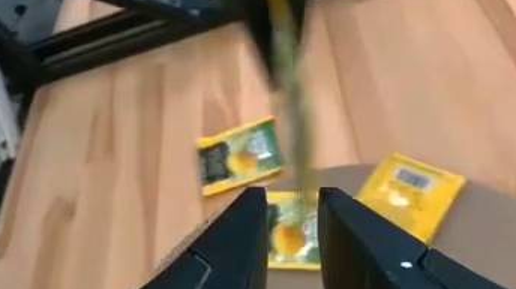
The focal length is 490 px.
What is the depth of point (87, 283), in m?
0.418
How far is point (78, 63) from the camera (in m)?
0.601
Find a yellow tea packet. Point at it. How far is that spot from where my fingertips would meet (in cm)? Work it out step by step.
Where the fingertips would meet: pixel (300, 215), depth ≈ 10.9 cm
Yellow tea packet: pixel (411, 190), depth ≈ 36.1 cm
Ahead = object depth − fingertip depth = 36.1 − 10.9 = 25.2 cm
Right of the fingertips ≈ 10.7 cm
Down from the fingertips ≈ 2.5 cm
Total distance = √(ahead² + right² + down²) = √(25.2² + 10.7² + 2.5²) = 27.5 cm
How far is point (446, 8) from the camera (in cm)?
46.9
